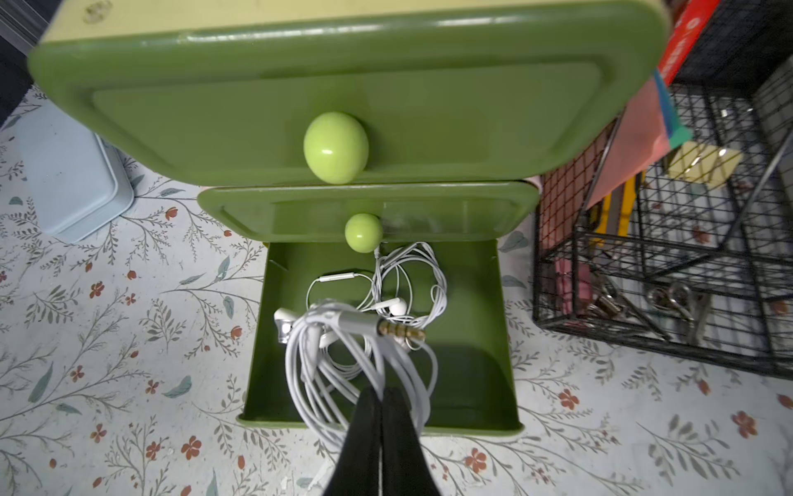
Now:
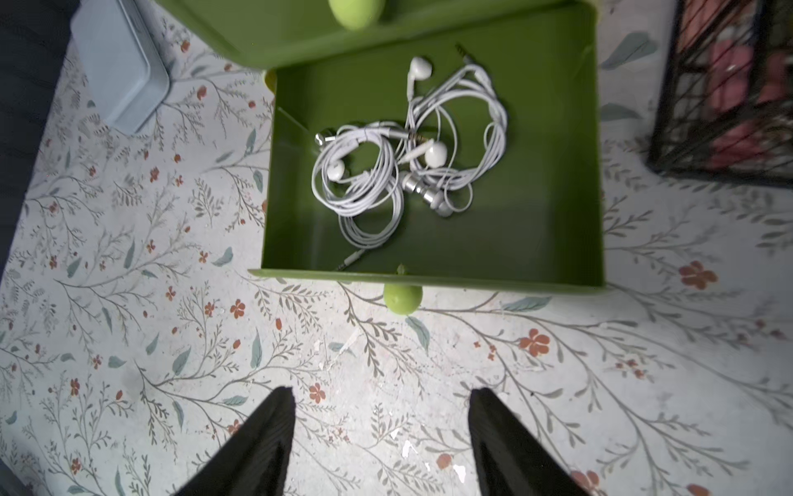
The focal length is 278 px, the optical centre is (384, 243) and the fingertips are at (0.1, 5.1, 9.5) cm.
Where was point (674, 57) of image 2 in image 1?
[538, 254]
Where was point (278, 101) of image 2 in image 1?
[270, 256]
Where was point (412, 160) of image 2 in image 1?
[380, 308]
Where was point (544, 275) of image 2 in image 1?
[481, 417]
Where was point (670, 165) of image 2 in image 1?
[545, 325]
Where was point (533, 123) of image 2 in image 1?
[464, 288]
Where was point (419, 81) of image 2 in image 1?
[383, 243]
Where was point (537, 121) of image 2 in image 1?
[466, 286]
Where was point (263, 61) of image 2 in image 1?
[267, 238]
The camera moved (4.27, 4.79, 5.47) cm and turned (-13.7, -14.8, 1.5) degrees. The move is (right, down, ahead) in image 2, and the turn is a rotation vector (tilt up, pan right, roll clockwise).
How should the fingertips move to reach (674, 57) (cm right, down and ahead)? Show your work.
In image 1: (538, 254)
Lens distortion: small, but non-square pixels can throw off triangulation
Depth ≈ 16.3 cm
Right of the camera ≈ 17.1 cm
Down from the camera ≈ -10.1 cm
Offset = (right, down, depth) - fingertips = (17.1, -10.1, 16.3) - (0.1, 5.1, 9.5) = (17.0, -15.2, 6.8) cm
Between the fingers? no
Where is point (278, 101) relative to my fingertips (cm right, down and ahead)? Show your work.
In image 1: (270, 256)
Lens distortion: small, but non-square pixels can throw off triangulation
Depth ≈ 20.6 cm
Right of the camera ≈ -7.8 cm
Down from the camera ≈ -9.8 cm
Offset = (right, down, depth) - fingertips = (-7.8, -9.8, 20.6) - (0.1, 5.1, 9.5) = (-7.9, -14.9, 11.1) cm
Between the fingers? no
